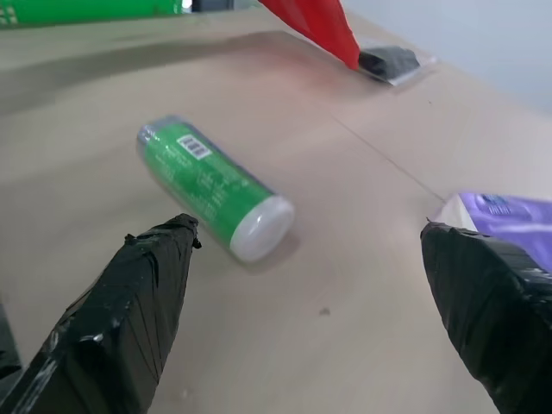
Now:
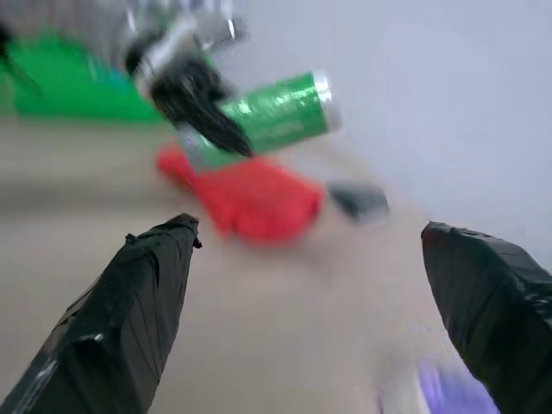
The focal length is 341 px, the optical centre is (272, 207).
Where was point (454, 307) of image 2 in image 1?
on the gripper
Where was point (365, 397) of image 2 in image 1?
[407, 226]
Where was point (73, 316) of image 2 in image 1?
on the gripper
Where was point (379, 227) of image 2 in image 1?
[406, 85]
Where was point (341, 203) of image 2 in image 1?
[364, 66]
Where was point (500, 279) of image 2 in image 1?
on the gripper
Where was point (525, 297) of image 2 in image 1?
on the gripper
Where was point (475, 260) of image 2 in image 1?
on the gripper
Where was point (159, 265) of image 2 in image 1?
on the gripper
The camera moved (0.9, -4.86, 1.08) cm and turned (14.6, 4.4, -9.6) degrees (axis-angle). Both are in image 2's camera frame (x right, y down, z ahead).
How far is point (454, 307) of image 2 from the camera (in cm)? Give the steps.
In image 1: it moves with the camera, so can't triangulate
Depth: about 8.0 cm
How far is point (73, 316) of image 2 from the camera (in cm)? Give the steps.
In image 1: it moves with the camera, so can't triangulate
Depth: about 5.8 cm
